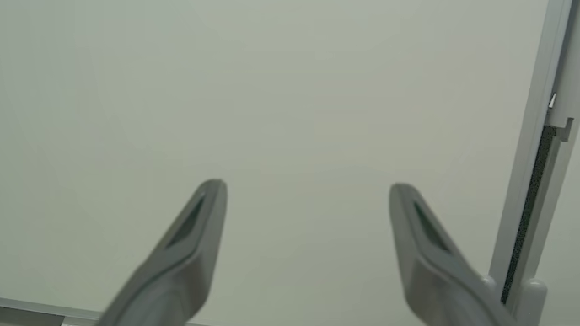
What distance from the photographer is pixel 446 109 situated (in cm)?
56.3

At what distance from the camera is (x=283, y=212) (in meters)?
0.65

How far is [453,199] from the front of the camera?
60.4 cm

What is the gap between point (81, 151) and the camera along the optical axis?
0.67 metres

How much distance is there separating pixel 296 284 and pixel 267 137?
0.26 meters

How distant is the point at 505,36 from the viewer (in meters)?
0.52

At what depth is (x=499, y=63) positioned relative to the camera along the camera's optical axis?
534mm

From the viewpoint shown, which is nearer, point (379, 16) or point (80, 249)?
point (379, 16)

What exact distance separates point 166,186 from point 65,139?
0.18 meters

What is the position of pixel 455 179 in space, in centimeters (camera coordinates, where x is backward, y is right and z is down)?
(-59.4, 24.3, 2.5)

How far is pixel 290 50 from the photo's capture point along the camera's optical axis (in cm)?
57.2

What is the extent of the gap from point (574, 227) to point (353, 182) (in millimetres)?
340

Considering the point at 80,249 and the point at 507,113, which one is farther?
the point at 80,249

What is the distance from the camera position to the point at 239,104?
60.8 cm

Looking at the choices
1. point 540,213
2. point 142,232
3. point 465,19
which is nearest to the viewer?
point 465,19

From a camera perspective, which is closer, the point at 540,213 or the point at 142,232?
the point at 540,213

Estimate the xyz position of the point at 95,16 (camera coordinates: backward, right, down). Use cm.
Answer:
(-60.0, -27.5, -20.8)

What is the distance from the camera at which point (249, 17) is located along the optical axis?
1.859 ft

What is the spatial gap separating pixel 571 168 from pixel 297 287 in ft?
1.50

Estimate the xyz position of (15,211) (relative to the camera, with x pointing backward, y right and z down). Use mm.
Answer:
(-733, -477, 85)

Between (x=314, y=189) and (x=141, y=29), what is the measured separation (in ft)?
1.11

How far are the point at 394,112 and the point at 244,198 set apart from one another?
266 millimetres

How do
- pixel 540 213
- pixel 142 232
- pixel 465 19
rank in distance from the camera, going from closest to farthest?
pixel 465 19 → pixel 540 213 → pixel 142 232
